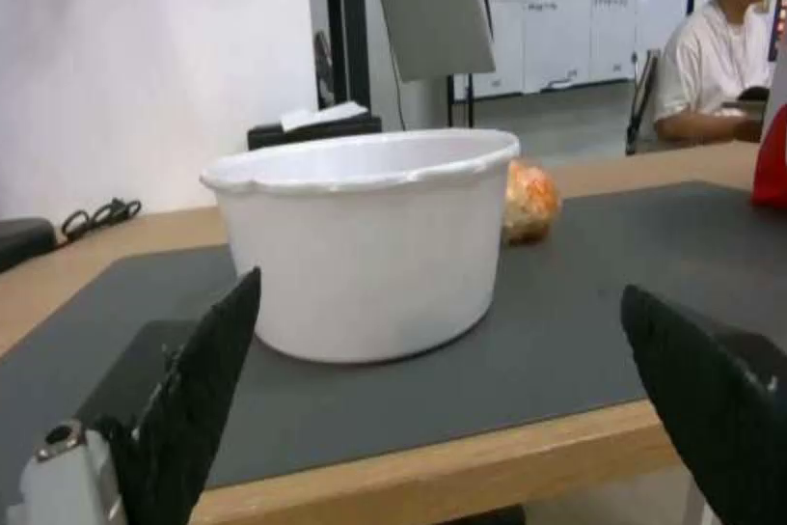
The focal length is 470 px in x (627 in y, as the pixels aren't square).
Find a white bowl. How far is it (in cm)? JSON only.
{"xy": [369, 233], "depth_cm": 26.0}
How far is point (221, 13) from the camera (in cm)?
73.4
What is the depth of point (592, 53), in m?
2.944
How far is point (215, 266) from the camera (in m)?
0.490
